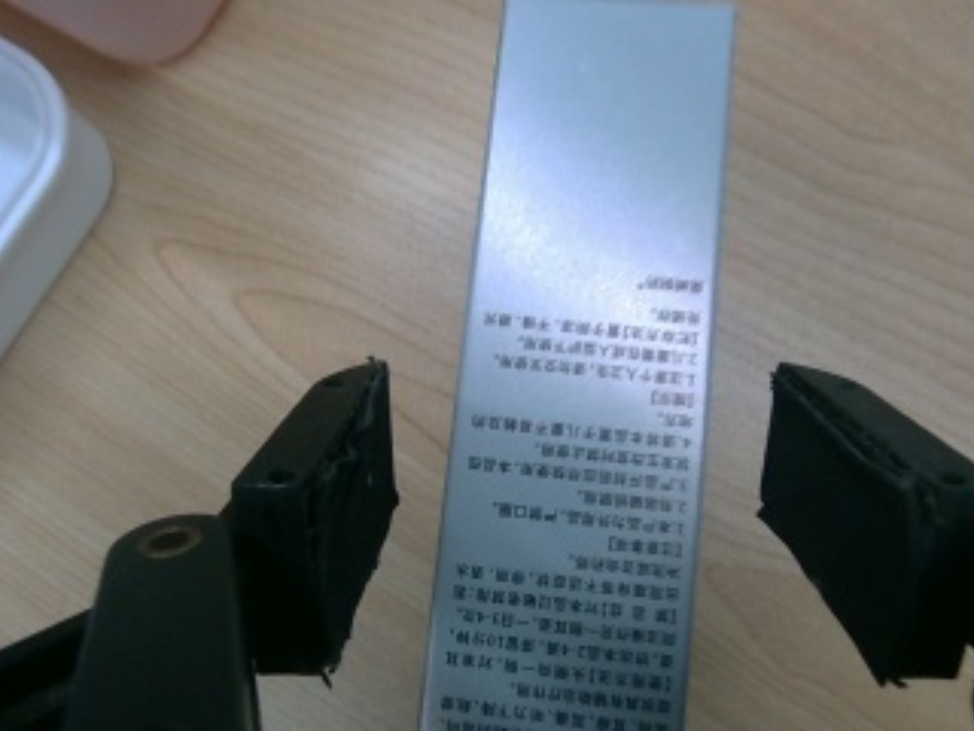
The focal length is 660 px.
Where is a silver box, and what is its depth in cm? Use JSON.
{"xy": [595, 348], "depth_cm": 9.0}
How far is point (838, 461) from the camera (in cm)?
8.1
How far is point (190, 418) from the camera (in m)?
0.181
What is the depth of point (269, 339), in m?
0.183
